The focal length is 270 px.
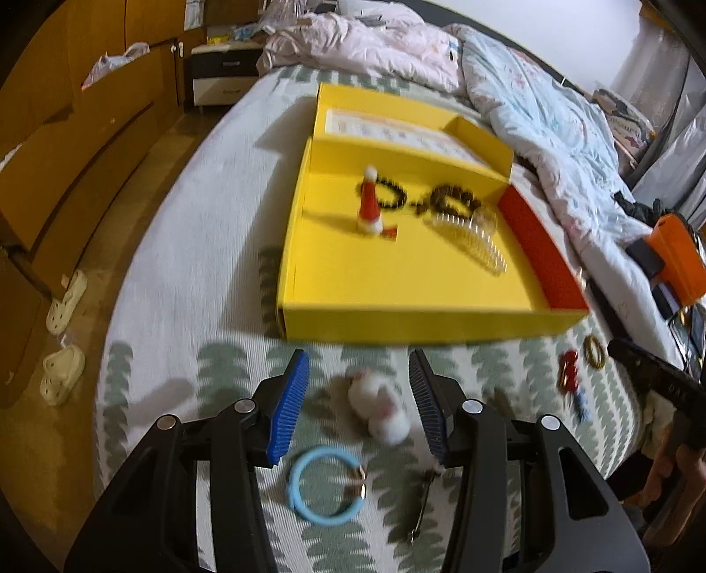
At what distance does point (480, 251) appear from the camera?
1.043ft

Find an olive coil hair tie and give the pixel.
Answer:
(593, 349)

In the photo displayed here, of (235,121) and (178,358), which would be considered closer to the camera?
(178,358)

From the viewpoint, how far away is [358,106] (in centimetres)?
49.4

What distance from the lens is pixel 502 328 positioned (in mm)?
233

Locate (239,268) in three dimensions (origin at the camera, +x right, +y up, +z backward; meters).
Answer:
(-0.111, 0.018, -0.248)

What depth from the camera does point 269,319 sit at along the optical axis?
0.754 feet

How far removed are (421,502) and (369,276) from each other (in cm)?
22.1

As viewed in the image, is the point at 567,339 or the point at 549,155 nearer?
the point at 567,339

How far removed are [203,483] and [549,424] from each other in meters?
0.22

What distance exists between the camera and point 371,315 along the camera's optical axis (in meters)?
0.20

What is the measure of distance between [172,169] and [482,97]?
1262 millimetres

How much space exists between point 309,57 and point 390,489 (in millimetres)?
1060

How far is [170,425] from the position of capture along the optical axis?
6.3 centimetres

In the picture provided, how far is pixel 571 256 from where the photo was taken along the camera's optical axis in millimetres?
415

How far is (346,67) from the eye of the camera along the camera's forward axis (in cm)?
66.2

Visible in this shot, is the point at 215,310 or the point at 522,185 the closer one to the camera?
the point at 215,310

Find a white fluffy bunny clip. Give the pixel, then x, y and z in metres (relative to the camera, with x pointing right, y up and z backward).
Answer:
(379,409), at (0.017, -0.085, -0.176)

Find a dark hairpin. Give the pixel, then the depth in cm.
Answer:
(419,511), 16.6 cm

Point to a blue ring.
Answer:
(326,485)

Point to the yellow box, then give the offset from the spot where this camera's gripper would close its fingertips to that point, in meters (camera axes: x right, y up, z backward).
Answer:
(309,246), offset (-0.047, 0.078, -0.152)

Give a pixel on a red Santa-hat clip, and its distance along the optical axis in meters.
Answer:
(370, 207), 0.279 meters

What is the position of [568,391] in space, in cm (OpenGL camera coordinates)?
(26.4, -12.9, -24.1)
